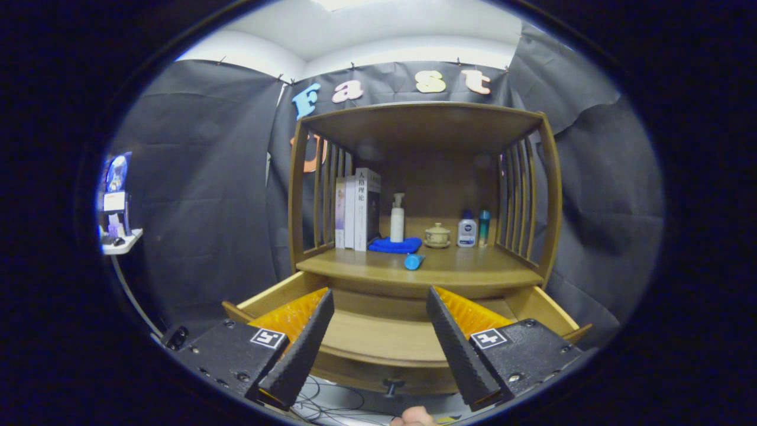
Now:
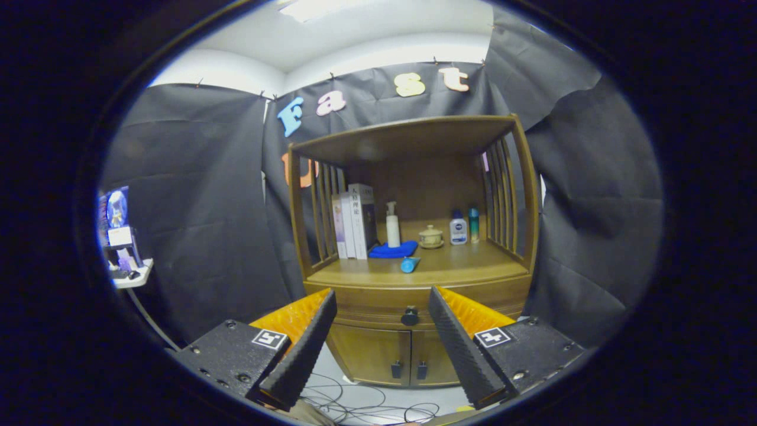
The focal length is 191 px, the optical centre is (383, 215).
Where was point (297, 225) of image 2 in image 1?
[294, 203]
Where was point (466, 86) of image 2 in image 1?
[487, 89]
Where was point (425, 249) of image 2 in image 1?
[430, 248]
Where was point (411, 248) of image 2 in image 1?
[415, 245]
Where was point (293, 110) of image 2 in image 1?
[308, 95]
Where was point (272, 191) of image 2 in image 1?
[275, 174]
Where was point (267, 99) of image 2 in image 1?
[284, 83]
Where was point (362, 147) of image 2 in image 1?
[376, 128]
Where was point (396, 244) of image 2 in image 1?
[399, 239]
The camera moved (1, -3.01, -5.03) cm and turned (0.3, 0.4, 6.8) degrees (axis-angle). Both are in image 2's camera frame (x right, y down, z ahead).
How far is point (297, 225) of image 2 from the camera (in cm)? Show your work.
In image 1: (294, 203)
Lens distortion: too large to triangulate
Estimated depth ≈ 42.8 cm
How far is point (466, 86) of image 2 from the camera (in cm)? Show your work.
In image 1: (487, 89)
Lens distortion: too large to triangulate
Estimated depth ≈ 89.7 cm
